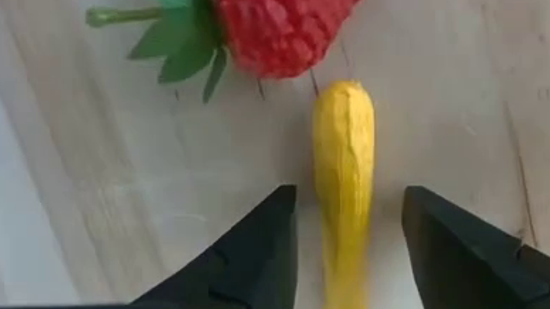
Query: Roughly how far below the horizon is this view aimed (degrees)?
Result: About 76°.
